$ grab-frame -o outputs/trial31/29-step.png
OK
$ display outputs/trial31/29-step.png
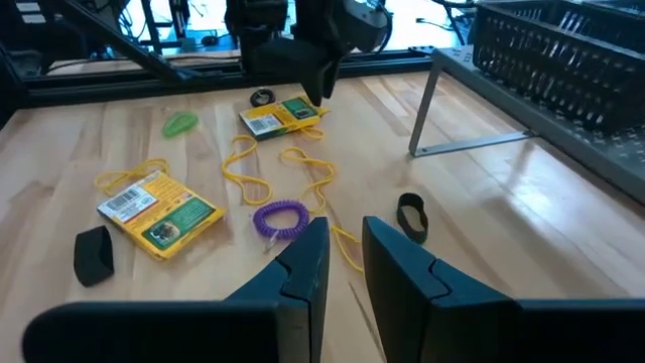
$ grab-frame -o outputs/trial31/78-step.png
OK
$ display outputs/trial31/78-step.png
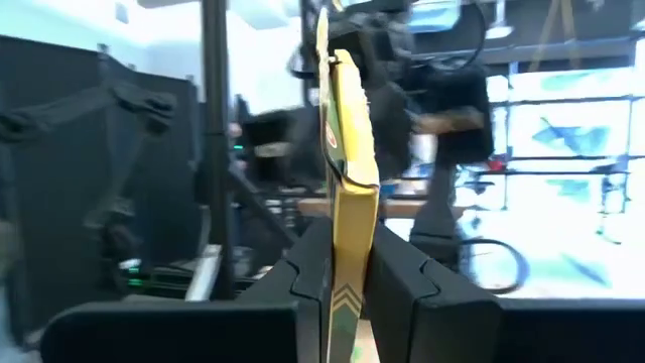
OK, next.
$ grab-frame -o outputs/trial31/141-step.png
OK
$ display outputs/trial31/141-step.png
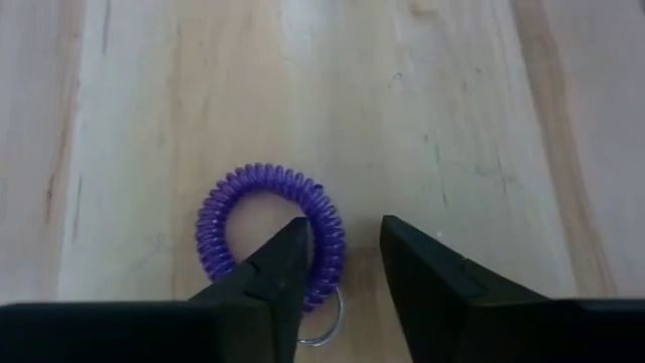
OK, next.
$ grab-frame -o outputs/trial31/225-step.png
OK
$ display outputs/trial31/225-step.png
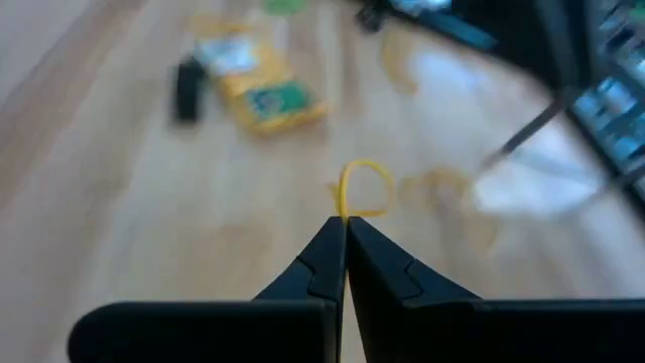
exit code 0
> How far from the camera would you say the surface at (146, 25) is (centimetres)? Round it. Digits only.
28
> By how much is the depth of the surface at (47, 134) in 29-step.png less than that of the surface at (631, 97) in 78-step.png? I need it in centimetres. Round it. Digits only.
276
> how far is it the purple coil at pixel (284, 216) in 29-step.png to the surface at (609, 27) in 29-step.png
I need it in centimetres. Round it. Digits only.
35
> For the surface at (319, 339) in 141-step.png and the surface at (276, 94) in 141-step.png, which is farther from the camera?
surface at (276, 94) in 141-step.png
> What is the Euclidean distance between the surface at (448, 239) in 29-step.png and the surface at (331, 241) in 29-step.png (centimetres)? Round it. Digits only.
12
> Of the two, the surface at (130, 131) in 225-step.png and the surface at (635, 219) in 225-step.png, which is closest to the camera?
surface at (130, 131) in 225-step.png
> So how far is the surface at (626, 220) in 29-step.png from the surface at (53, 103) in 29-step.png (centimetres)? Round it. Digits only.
76
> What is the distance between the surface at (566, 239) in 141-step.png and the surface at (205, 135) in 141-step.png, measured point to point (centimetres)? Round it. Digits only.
14
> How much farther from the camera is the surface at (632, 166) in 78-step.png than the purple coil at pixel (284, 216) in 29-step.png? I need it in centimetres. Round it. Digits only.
289
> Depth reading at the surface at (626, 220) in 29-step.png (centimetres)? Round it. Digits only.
36
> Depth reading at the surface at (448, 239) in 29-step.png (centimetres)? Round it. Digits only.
32
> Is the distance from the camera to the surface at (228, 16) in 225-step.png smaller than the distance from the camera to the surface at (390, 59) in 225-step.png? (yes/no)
yes
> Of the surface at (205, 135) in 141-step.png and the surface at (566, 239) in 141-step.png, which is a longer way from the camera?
surface at (205, 135) in 141-step.png
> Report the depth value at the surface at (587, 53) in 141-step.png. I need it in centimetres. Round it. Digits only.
12
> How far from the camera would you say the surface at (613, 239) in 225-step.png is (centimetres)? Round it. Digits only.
37
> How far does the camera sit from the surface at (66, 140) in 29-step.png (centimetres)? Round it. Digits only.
42
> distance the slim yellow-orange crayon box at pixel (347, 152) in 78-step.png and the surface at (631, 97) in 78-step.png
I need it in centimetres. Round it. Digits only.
443
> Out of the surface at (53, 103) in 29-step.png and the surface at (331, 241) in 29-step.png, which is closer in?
surface at (331, 241) in 29-step.png
